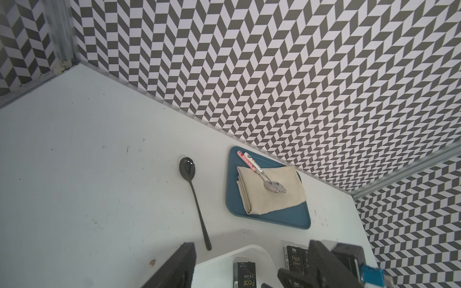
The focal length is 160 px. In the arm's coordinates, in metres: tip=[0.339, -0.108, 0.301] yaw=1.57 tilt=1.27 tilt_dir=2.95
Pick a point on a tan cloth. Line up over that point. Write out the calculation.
Tan cloth: at (261, 201)
Going straight down, the gripper lands at: (153, 286)
Error right in the image ≈ 0.225 m
Error up in the image ≈ 0.187 m
Image right, in the arm's axes = (cos(yaw), sin(yaw)) = (cos(1.57), sin(1.57)) = (0.001, 1.000)
Image up, in the arm's axes = (-sin(yaw), cos(yaw)) = (-1.000, 0.001)
Move = error right × image right + error up × image up = 0.225 × (0.001, 1.000) + 0.187 × (-1.000, 0.001) = (-0.187, 0.225) m
New position = tip + move = (0.339, -0.108) + (-0.187, 0.225) = (0.152, 0.117) m
Distance to move = √((-0.187)² + 0.225²) = 0.293 m
Lined up before the move (within 0.02 m)? 0.293 ≥ 0.02, so no
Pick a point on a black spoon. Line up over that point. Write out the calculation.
Black spoon: at (186, 163)
Going straight down, the gripper lands at: (153, 286)
Error right in the image ≈ -0.003 m
Error up in the image ≈ 0.230 m
Image right, in the arm's axes = (cos(yaw), sin(yaw)) = (cos(1.57), sin(1.57)) = (0.001, 1.000)
Image up, in the arm's axes = (-sin(yaw), cos(yaw)) = (-1.000, 0.001)
Move = error right × image right + error up × image up = -0.003 × (0.001, 1.000) + 0.230 × (-1.000, 0.001) = (-0.230, -0.003) m
New position = tip + move = (0.339, -0.108) + (-0.230, -0.003) = (0.109, -0.111) m
Distance to move = √((-0.230)² + (-0.003)²) = 0.230 m
Lined up before the move (within 0.02 m)? 0.230 ≥ 0.02, so no
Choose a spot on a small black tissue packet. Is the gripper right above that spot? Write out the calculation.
Small black tissue packet: at (244, 268)
Going straight down, the gripper lands at: (153, 286)
Error right in the image ≈ 0.167 m
Error up in the image ≈ 0.033 m
Image right, in the arm's axes = (cos(yaw), sin(yaw)) = (cos(1.57), sin(1.57)) = (0.001, 1.000)
Image up, in the arm's axes = (-sin(yaw), cos(yaw)) = (-1.000, 0.001)
Move = error right × image right + error up × image up = 0.167 × (0.001, 1.000) + 0.033 × (-1.000, 0.001) = (-0.033, 0.167) m
New position = tip + move = (0.339, -0.108) + (-0.033, 0.167) = (0.306, 0.059) m
Distance to move = √((-0.033)² + 0.167²) = 0.170 m
Lined up (within 0.02 m)? 0.170 ≥ 0.02, so no
